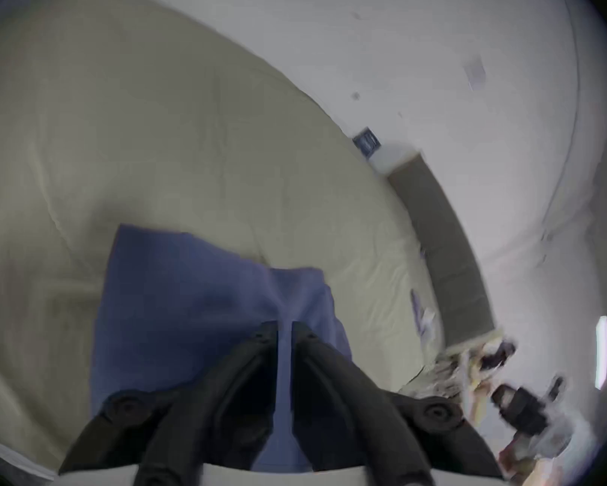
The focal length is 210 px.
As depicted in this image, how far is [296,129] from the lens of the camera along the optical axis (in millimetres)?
517

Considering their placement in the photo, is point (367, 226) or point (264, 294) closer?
point (264, 294)

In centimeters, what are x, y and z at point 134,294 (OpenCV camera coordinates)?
(-11.5, 3.7, 11.3)

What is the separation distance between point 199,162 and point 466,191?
2361 millimetres

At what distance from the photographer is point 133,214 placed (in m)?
0.135

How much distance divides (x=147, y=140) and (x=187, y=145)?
0.051 meters

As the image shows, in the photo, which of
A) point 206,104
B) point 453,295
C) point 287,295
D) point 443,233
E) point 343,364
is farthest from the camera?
point 443,233

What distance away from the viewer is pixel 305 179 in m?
0.404

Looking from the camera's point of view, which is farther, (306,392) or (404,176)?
(404,176)

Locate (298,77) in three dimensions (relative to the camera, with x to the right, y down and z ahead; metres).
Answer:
(-0.011, -0.789, 0.814)

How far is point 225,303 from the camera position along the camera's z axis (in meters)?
0.163

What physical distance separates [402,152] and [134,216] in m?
1.546

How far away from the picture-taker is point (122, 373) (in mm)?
82

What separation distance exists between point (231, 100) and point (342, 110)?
884 millimetres

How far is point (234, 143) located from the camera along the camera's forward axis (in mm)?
277

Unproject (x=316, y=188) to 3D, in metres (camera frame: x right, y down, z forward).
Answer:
(0.026, -0.112, 0.425)

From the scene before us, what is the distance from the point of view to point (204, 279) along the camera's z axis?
15.9 centimetres

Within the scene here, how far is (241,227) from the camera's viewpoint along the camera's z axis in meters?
0.225

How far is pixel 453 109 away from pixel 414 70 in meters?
0.430

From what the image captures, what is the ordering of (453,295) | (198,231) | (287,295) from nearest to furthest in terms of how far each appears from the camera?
(198,231) < (287,295) < (453,295)

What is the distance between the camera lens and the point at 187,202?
18.3cm

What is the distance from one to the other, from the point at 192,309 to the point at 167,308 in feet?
0.063
